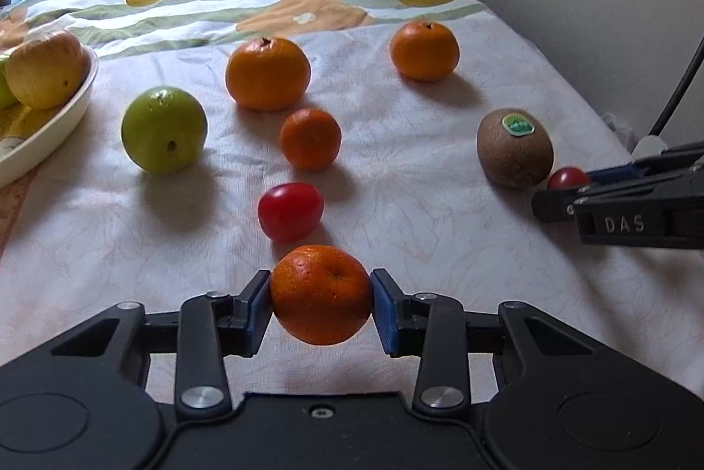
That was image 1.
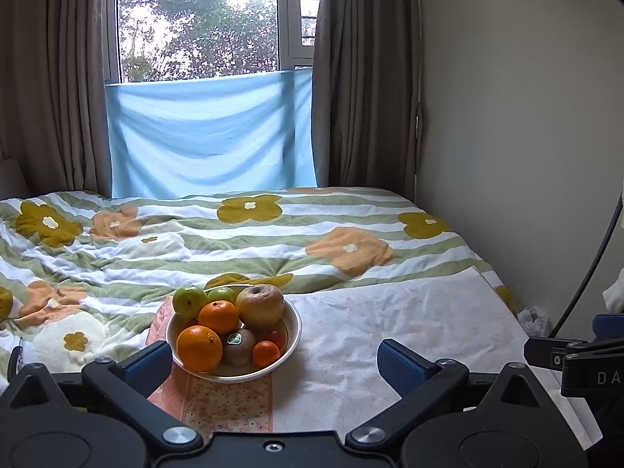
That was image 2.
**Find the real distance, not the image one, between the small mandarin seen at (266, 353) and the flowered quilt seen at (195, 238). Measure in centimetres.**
Roughly 77.9 cm.

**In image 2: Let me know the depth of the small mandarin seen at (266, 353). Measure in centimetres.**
Roughly 40.6 cm.

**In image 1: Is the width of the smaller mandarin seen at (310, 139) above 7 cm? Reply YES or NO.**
NO.

